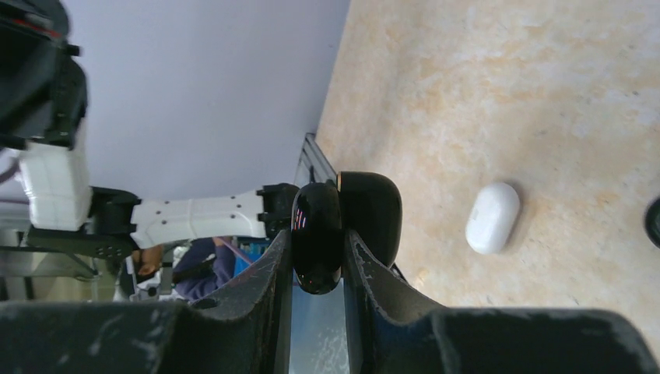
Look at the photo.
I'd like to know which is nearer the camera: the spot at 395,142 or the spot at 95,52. The spot at 395,142
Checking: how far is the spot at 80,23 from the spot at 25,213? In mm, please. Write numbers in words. Four hundred thirty-nine millimetres
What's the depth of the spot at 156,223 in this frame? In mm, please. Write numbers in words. Five hundred one millimetres
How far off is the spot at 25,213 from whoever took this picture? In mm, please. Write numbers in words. Seven hundred thirty-four millimetres
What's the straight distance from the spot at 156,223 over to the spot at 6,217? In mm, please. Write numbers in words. Four hundred ninety-one millimetres
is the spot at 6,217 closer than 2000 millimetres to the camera Yep
